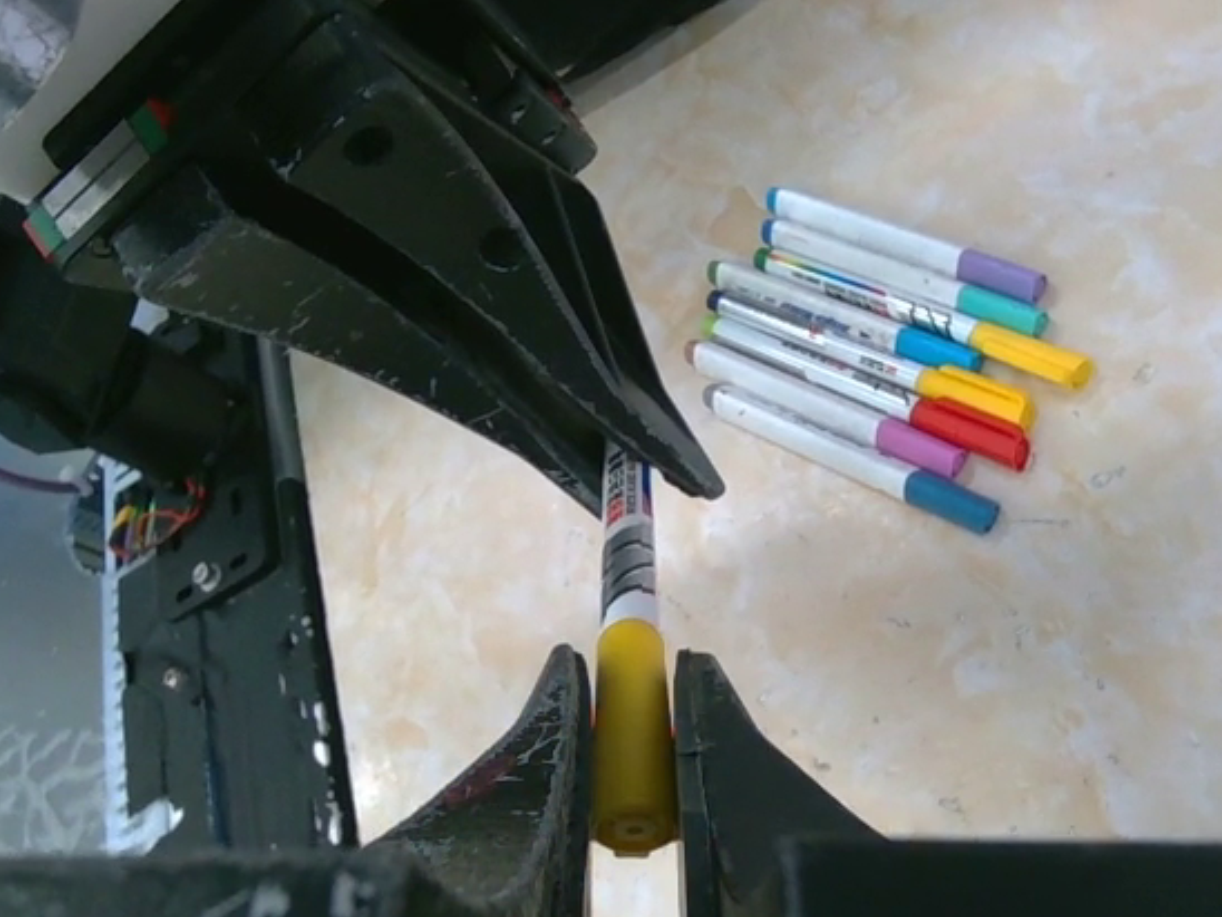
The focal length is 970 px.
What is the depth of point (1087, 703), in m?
0.29
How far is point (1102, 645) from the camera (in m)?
0.29
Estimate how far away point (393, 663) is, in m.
0.41
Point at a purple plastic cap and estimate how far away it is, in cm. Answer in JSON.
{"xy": [904, 442], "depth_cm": 33.4}
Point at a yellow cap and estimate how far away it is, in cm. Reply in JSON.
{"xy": [1029, 353], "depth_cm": 32.5}
